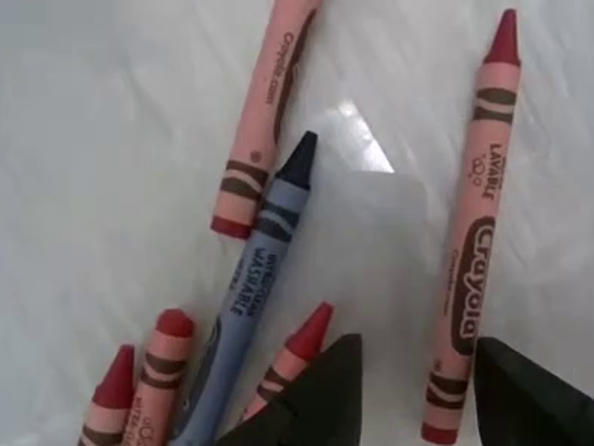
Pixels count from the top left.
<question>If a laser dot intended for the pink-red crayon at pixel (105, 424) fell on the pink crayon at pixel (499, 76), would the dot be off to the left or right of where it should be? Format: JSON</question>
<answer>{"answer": "right"}</answer>
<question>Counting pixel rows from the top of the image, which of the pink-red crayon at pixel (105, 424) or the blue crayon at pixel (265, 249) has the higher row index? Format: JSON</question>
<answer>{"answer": "the pink-red crayon"}</answer>
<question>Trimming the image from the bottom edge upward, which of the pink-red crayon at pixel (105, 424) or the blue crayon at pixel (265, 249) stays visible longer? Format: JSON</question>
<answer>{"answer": "the blue crayon"}</answer>
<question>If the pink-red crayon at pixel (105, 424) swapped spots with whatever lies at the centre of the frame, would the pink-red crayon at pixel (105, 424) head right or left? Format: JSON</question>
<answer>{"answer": "right"}</answer>
